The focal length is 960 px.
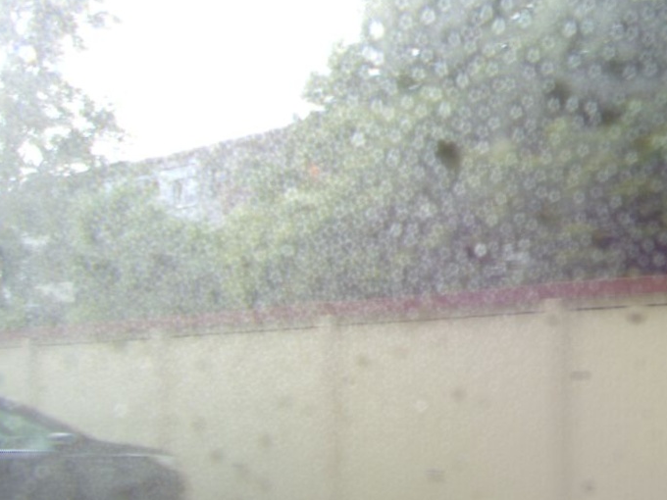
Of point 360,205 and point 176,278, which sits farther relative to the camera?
point 176,278

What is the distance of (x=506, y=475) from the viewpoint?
879cm

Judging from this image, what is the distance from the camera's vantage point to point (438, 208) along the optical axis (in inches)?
544

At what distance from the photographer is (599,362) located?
27.0 ft

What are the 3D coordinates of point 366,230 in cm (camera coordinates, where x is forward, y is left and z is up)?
(1398, -49, 26)

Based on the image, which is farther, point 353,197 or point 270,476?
point 353,197

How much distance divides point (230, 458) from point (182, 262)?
10.3 meters

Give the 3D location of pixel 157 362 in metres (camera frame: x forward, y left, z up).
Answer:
(12.52, 2.09, -1.35)

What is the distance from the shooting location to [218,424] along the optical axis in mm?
11805

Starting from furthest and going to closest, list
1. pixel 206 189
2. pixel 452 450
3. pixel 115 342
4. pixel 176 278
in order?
1. pixel 206 189
2. pixel 176 278
3. pixel 115 342
4. pixel 452 450

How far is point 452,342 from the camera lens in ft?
31.0

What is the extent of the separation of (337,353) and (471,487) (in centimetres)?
219

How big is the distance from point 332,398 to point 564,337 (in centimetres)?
294

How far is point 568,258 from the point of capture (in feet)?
38.3

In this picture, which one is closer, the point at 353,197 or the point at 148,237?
the point at 353,197

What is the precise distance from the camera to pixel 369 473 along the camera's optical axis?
32.9 ft

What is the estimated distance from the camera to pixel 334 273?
13585mm

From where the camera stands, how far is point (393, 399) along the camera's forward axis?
990 centimetres

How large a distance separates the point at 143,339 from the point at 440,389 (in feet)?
15.7

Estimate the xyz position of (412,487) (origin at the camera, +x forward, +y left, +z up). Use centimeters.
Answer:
(961, -76, -228)

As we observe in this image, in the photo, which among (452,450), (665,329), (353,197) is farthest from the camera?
(353,197)

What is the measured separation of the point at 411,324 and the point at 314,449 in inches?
73.7

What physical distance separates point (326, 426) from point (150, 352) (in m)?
3.26
